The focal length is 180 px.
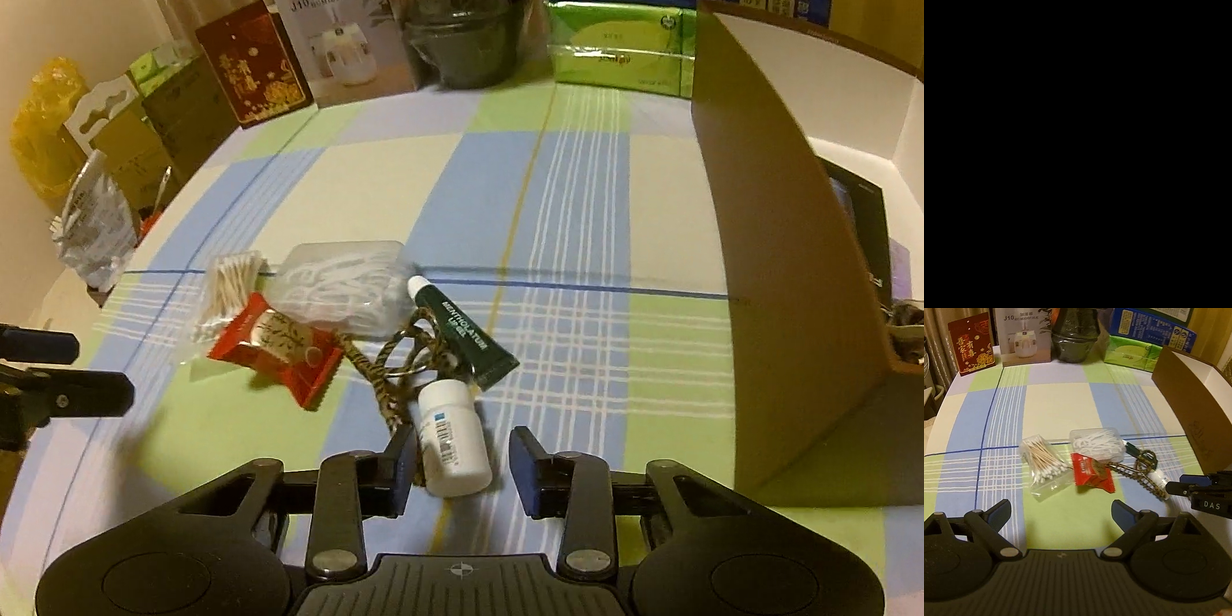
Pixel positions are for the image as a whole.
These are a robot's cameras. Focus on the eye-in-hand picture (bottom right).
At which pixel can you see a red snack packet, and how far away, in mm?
(1092, 476), 228 mm

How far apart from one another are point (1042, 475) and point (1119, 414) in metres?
0.207

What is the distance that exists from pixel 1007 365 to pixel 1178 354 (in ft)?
1.597

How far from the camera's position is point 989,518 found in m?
0.095

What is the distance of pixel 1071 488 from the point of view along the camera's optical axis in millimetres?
254

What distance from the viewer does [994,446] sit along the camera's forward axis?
27.2 cm

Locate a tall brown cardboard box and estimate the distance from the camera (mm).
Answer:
[1202, 414], 287 mm

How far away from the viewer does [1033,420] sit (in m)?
0.311

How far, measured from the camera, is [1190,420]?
329mm

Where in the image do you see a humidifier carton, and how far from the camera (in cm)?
[1025,336], 33.9 cm

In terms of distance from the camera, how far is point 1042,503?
0.236m

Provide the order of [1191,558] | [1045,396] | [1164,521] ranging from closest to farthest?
1. [1191,558]
2. [1164,521]
3. [1045,396]

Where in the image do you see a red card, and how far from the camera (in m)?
[975, 344], 0.306 m

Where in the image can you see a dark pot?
(1077, 336)

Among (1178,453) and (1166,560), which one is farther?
(1178,453)

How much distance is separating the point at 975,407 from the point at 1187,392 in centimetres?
46.3

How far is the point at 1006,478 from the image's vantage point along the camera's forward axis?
24.8 centimetres

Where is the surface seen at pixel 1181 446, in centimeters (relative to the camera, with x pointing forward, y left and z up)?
(33.1, -22.3, 3.2)

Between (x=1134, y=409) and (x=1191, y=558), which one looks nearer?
(x=1191, y=558)

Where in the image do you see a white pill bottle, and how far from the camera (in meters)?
(1159,479), 0.254 meters

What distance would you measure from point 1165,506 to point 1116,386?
295 mm

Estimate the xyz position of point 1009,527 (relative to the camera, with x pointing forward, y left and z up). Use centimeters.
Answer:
(21.0, 9.0, -8.7)

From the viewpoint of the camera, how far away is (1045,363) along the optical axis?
423 mm
